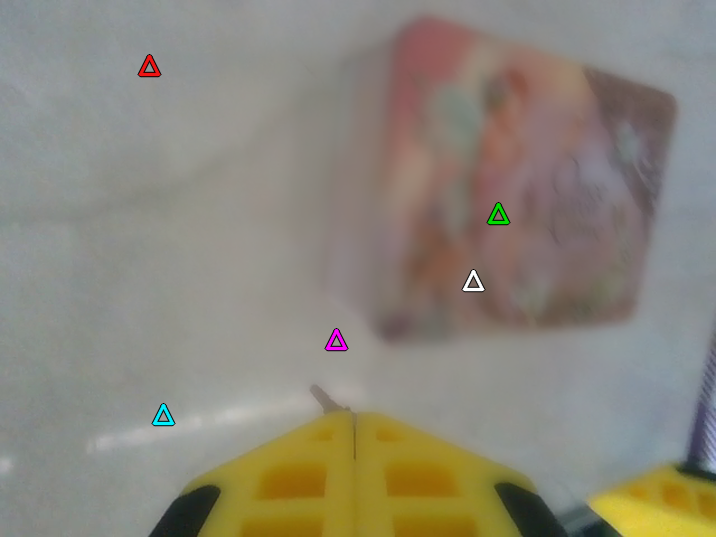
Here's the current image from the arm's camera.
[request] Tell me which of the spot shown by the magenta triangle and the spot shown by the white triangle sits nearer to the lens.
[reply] the spot shown by the white triangle
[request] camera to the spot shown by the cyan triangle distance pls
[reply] ~29.2 centimeters
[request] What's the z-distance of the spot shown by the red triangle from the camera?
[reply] ~24.8 centimeters
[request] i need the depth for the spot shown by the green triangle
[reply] ~27.0 centimeters
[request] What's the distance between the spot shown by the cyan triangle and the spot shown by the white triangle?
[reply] ~22.1 centimeters
